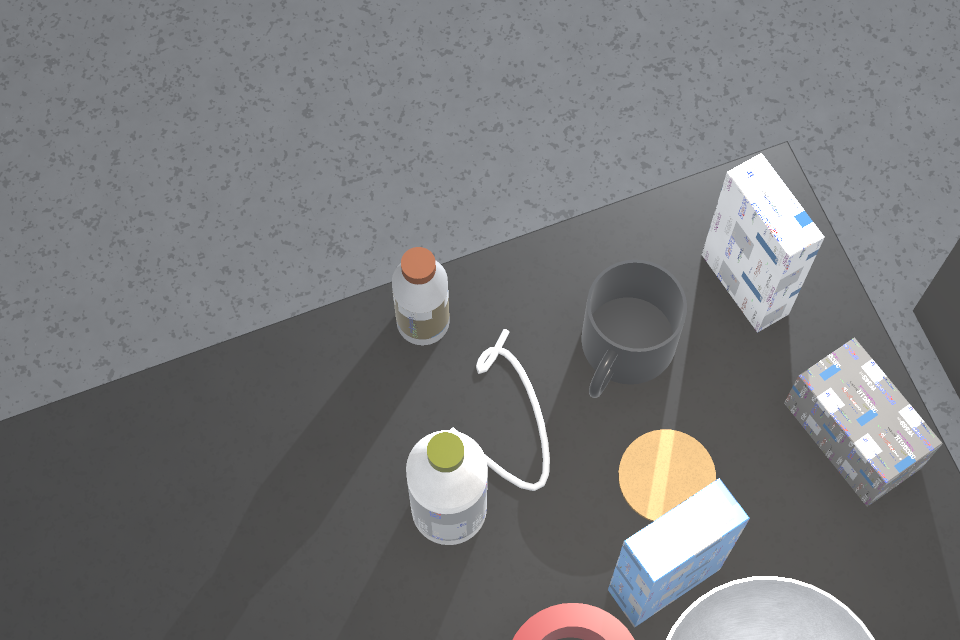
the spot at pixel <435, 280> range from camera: 1.4 metres
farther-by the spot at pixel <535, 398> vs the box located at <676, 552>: 0.2 metres
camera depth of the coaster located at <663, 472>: 1.5 metres
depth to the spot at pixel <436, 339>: 1.5 metres
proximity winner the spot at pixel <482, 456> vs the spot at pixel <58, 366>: the spot at pixel <482, 456>
